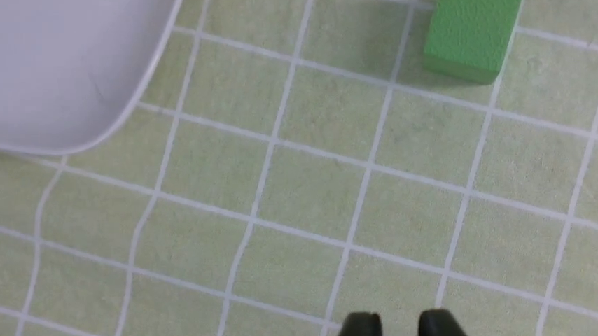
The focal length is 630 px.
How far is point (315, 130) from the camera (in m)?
0.31
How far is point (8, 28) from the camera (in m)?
0.32
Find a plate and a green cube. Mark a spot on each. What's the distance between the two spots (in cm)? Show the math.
Plate: at (39, 20), depth ~ 31.5 cm
Green cube: at (475, 15), depth ~ 27.1 cm
Difference in the image plane ~ 20.8 cm
Depth difference = 31.5 - 27.1 = 4.4 cm
Straight-line distance = sqrt(difference in the image plane**2 + depth difference**2) = sqrt(20.8**2 + 4.4**2) = 21.3 cm
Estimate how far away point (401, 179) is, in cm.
30.8
